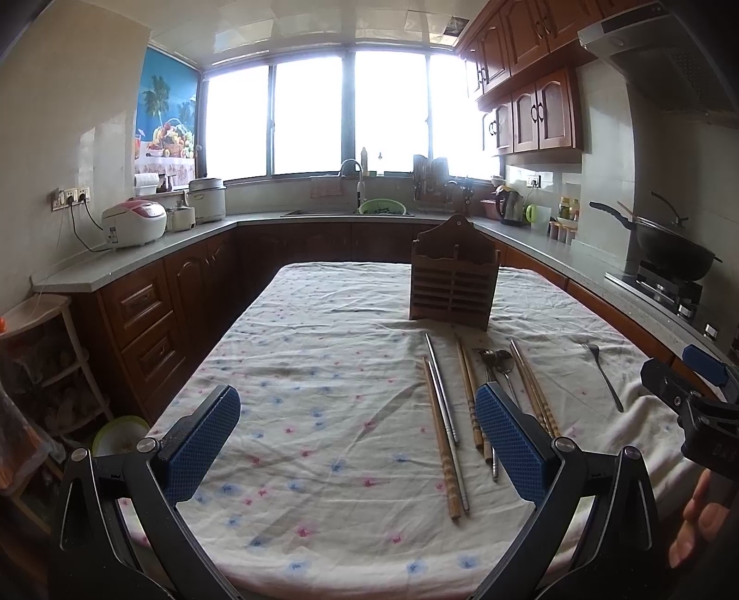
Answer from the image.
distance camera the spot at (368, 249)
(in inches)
64.1
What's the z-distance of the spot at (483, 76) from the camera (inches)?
51.2
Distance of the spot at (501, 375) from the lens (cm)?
34.2
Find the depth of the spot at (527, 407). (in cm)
27.8
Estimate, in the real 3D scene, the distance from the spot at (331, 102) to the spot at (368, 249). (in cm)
140.8
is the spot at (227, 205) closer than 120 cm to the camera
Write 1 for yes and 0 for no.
0
